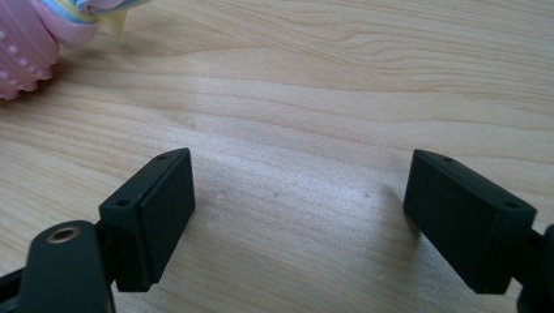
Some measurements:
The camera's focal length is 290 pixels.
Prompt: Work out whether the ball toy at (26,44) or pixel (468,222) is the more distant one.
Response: The ball toy at (26,44)

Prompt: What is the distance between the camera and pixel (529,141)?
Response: 4.5 in

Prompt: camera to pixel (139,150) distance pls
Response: 4.5 in

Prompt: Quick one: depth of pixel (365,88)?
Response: 5.0 in

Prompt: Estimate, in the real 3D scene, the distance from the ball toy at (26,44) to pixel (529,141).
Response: 7.9 in

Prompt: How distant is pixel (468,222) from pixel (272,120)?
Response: 3.0 in

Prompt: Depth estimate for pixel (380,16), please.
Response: 5.9 in

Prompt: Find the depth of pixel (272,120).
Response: 4.7 in

